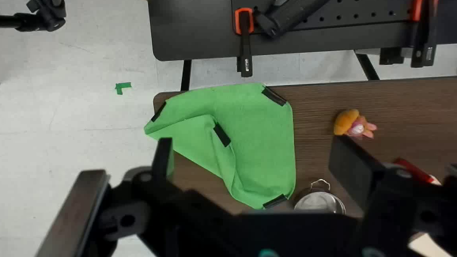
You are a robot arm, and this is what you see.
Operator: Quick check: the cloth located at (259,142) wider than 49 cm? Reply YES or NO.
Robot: NO.
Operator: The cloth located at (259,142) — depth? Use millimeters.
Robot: Approximately 569 mm.
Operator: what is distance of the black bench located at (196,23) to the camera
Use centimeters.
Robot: Approximately 48.8 cm.
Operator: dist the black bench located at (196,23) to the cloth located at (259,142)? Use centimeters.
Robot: Approximately 25.4 cm.
